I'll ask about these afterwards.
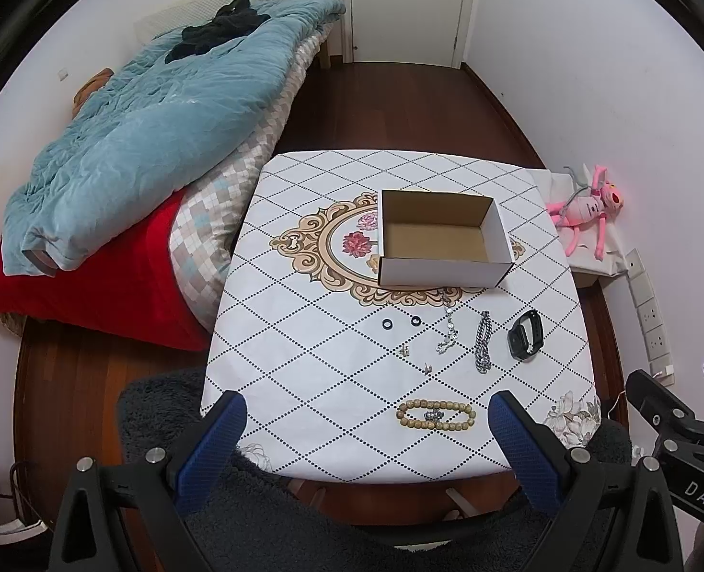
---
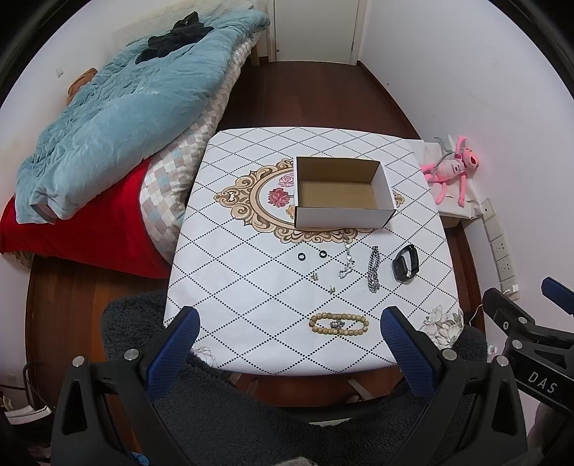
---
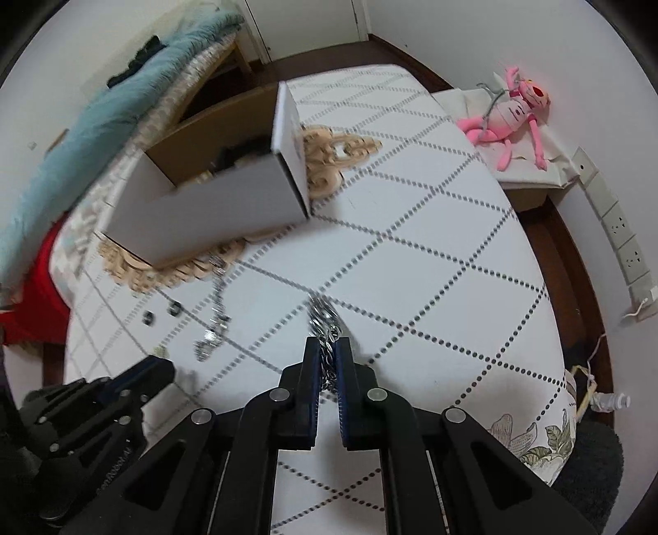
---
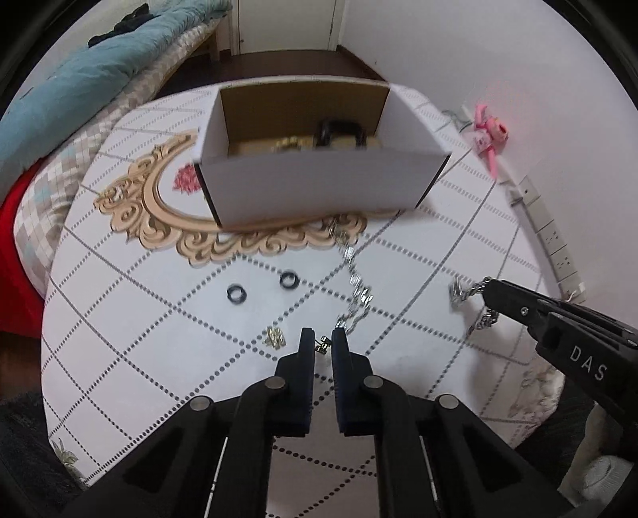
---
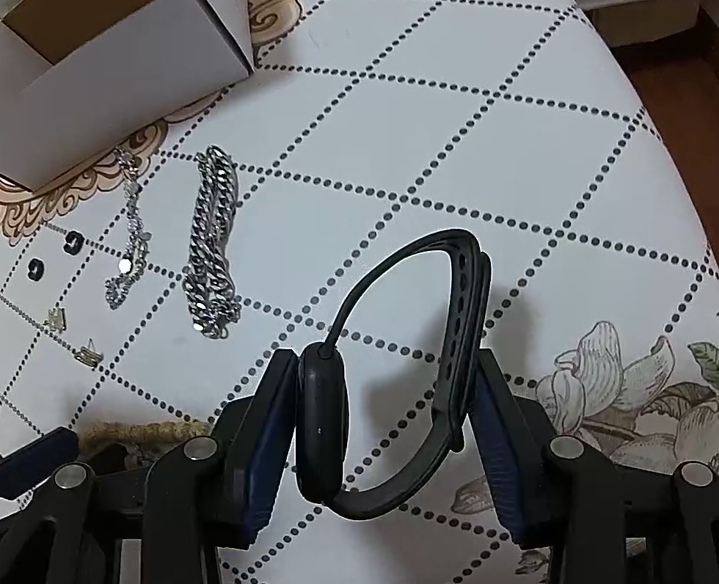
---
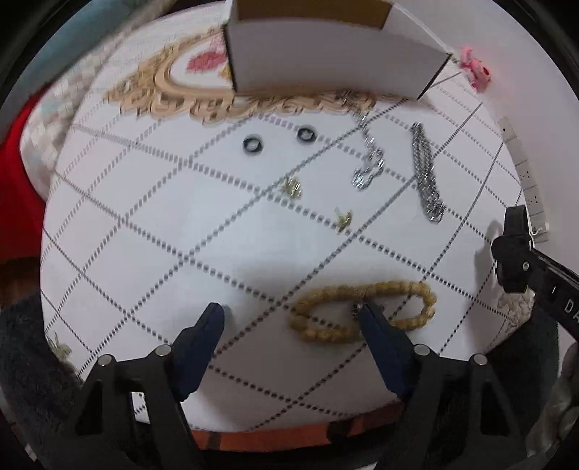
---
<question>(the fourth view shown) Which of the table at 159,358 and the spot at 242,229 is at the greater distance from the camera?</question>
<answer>The spot at 242,229.</answer>
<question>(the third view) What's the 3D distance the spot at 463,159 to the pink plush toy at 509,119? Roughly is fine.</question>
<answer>54 cm.</answer>
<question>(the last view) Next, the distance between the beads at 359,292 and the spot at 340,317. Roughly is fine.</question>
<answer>2 cm.</answer>
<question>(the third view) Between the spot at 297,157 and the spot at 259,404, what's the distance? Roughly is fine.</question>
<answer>17 cm.</answer>
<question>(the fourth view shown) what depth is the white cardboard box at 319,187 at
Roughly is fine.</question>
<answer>17 cm.</answer>
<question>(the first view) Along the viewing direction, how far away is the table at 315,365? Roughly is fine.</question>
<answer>36 cm.</answer>
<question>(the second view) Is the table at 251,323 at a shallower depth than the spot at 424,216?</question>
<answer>Yes.</answer>
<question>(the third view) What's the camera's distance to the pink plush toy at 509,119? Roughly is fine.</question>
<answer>44 cm.</answer>
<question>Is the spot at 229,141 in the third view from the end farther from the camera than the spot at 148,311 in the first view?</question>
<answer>No.</answer>
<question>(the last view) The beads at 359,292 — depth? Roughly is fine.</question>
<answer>13 cm.</answer>
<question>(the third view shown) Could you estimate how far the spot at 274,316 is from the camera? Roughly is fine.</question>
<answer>17 cm.</answer>
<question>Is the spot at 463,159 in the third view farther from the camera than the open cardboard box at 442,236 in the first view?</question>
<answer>No.</answer>
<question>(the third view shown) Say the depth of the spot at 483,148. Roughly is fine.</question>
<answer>49 cm.</answer>
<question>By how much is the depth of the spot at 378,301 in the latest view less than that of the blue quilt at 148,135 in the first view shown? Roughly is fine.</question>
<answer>25 cm.</answer>
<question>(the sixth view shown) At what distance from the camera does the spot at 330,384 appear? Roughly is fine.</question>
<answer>12 cm.</answer>
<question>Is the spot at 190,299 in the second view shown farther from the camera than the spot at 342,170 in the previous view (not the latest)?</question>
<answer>Yes.</answer>
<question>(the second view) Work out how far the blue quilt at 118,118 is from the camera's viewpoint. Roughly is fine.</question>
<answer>34 cm.</answer>
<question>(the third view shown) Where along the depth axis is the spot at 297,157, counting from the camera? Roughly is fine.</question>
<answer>18 cm.</answer>
